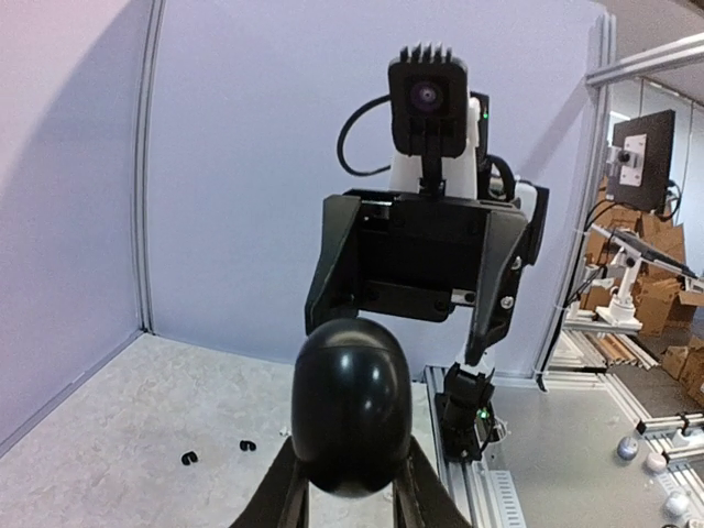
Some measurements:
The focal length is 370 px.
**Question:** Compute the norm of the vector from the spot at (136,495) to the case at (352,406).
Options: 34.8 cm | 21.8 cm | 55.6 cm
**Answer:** 55.6 cm

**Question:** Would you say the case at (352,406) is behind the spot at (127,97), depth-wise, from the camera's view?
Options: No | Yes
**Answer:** No

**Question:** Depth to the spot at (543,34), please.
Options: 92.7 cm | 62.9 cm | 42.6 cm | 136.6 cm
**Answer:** 62.9 cm

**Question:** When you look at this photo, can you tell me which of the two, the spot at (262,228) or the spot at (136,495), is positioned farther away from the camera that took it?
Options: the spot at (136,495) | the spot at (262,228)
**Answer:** the spot at (262,228)

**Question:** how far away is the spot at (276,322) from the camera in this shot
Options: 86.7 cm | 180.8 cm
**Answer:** 86.7 cm

